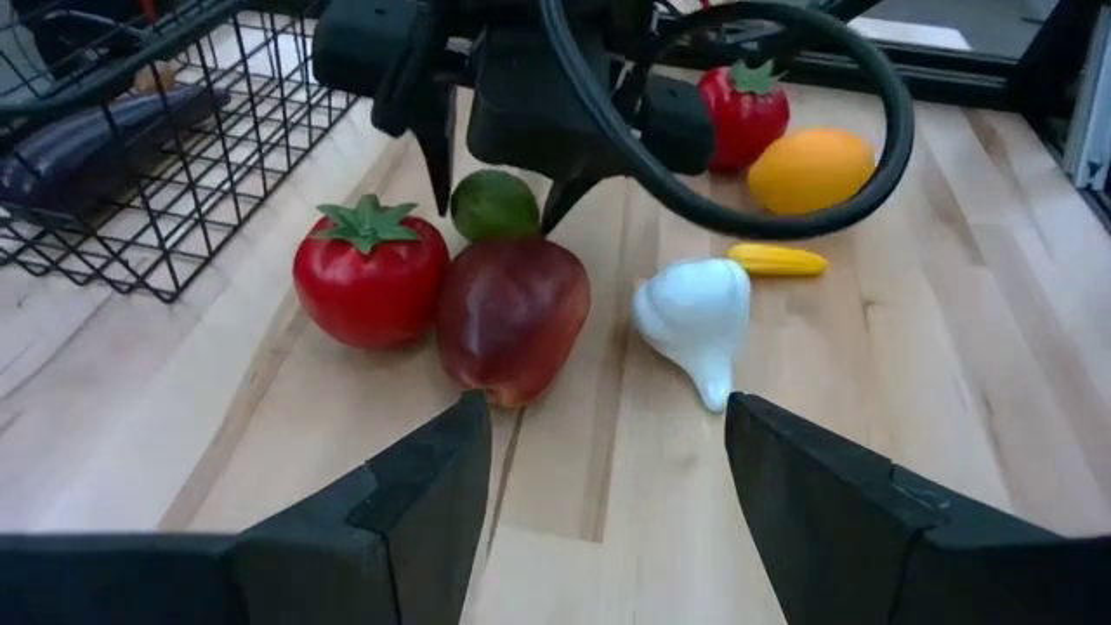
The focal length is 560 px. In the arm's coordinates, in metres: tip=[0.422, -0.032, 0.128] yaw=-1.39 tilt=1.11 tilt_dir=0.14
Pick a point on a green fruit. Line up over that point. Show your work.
Green fruit: pixel (495, 205)
Going straight down, the gripper lands at: (560, 619)
Offset right in the image ≈ -0.039 m
Offset up in the image ≈ 0.192 m
Image right, in the arm's axes = (cos(yaw), sin(yaw)) = (cos(-1.39), sin(-1.39)) = (0.180, -0.984)
Image up, in the arm's axes = (-sin(yaw), cos(yaw)) = (0.984, 0.180)
Move = offset right * image right + offset up * image up = -0.039 * (0.180, -0.984) + 0.192 * (0.984, 0.180) = (0.182, 0.073) m
Target = tip + move = (0.422, -0.032) + (0.182, 0.073) = (0.604, 0.041) m
Distance to move = sqrt(0.182^2 + 0.073^2) = 0.196 m
Lined up before the move (within 0.02 m)? 0.196 >= 0.02, so no
